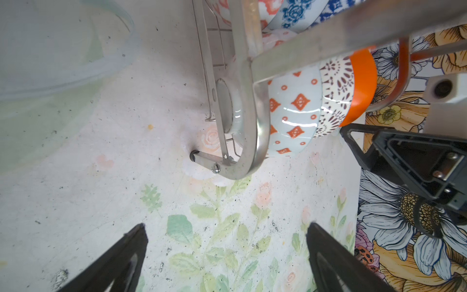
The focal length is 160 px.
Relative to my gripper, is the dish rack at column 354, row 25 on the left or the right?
right
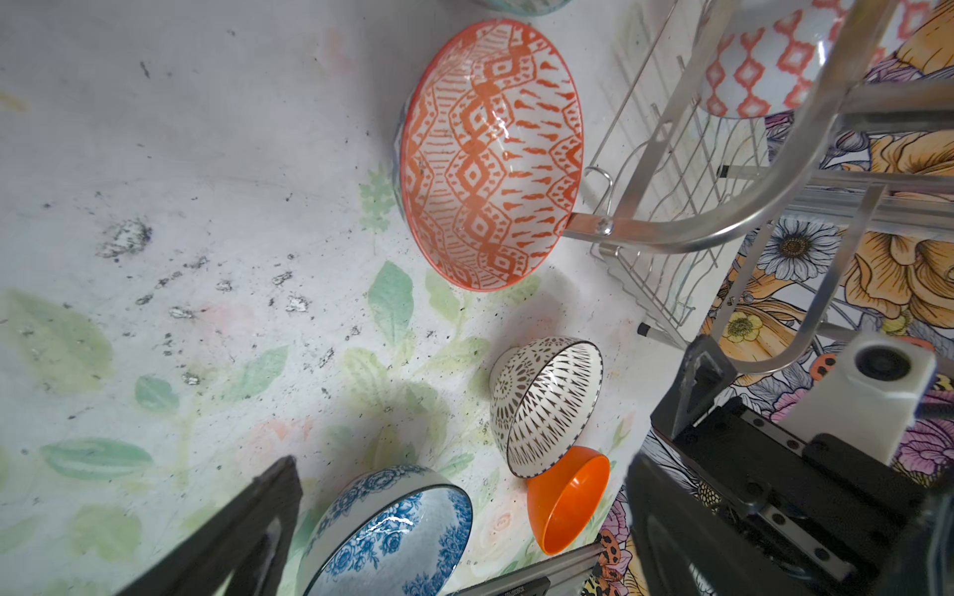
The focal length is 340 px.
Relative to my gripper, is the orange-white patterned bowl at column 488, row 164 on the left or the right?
right
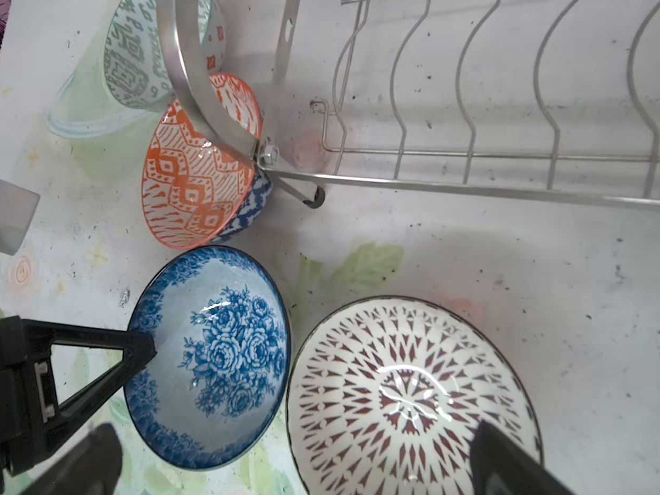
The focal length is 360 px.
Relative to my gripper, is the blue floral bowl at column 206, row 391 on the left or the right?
left
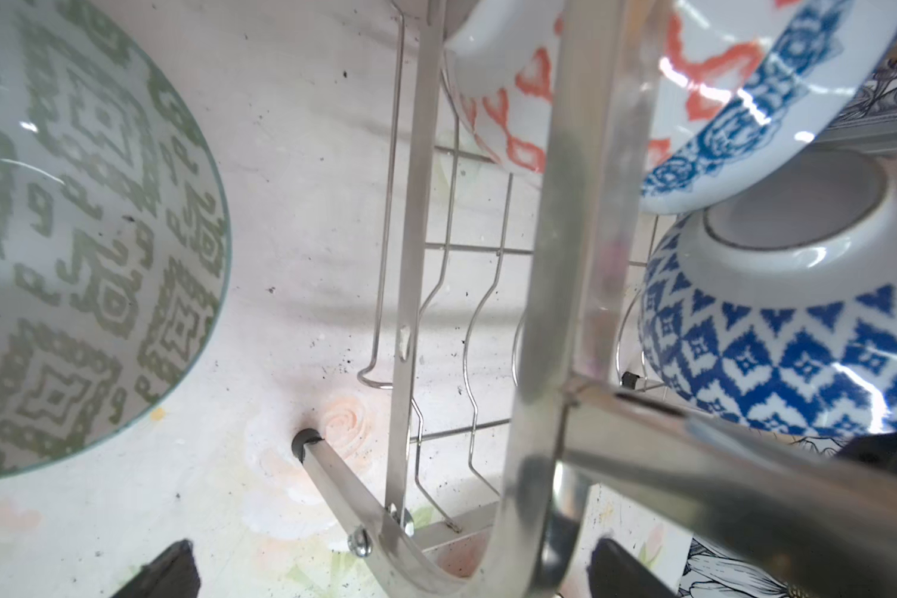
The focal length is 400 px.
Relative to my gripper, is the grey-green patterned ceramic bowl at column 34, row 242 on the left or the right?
left
